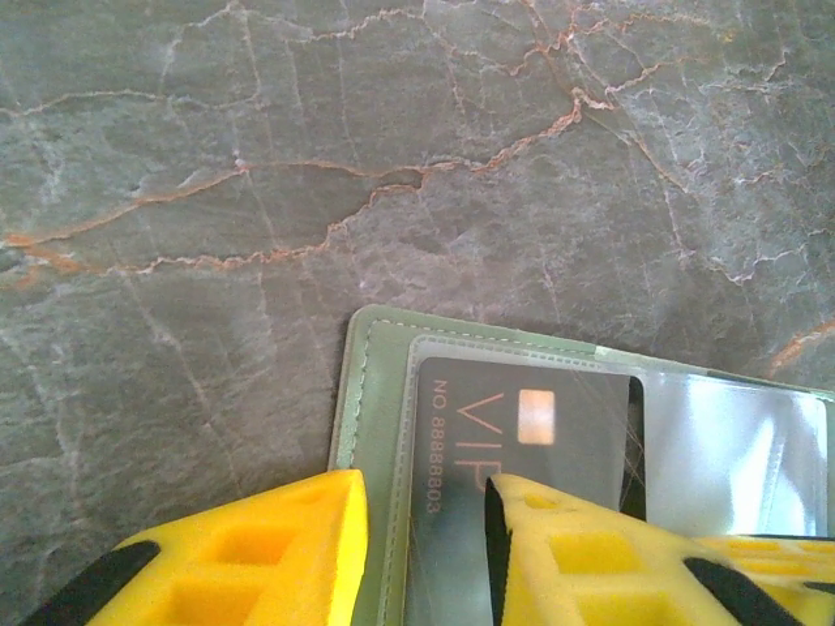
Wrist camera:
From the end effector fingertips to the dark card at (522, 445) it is 30 millimeters.
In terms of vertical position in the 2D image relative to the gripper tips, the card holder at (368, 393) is further up.
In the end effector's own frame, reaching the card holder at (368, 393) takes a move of 10 millimeters to the left, 15 millimeters up and 14 millimeters forward.
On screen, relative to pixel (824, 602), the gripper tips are higher.
